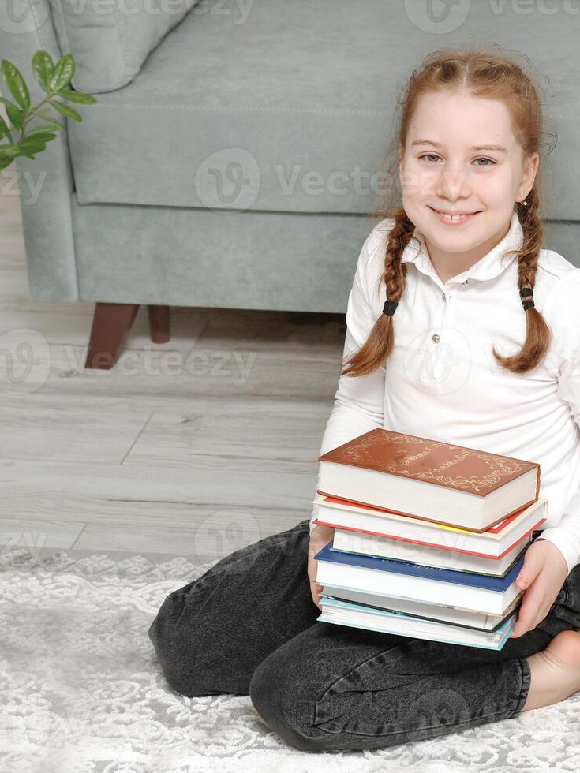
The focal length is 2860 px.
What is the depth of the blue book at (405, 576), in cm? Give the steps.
Edges: (317, 572), (519, 591)
Real size ≈ 20.9 cm
Apparent size = √((519 - 317)² + (591 - 572)²) = 203 px
Distance from the camera = focal length × real size / apparent size = 2860 × 20.9 / 203 = 294.5 cm
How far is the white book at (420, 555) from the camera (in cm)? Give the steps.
Edges: (334, 548), (521, 554)
Real size ≈ 19.3 cm
Apparent size = √((521 - 334)² + (554 - 548)²) = 187 px
Distance from the camera = focal length × real size / apparent size = 2860 × 19.3 / 187 = 295.2 cm
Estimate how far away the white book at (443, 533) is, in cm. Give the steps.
Edges: (316, 515), (545, 518)
Real size ≈ 23.5 cm
Apparent size = √((545 - 316)² + (518 - 515)²) = 229 px
Distance from the camera = focal length × real size / apparent size = 2860 × 23.5 / 229 = 293.5 cm
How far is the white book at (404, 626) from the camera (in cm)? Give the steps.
Edges: (320, 613), (511, 634)
Real size ≈ 20.1 cm
Apparent size = √((511 - 320)² + (634 - 613)²) = 192 px
Distance from the camera = focal length × real size / apparent size = 2860 × 20.1 / 192 = 299.4 cm
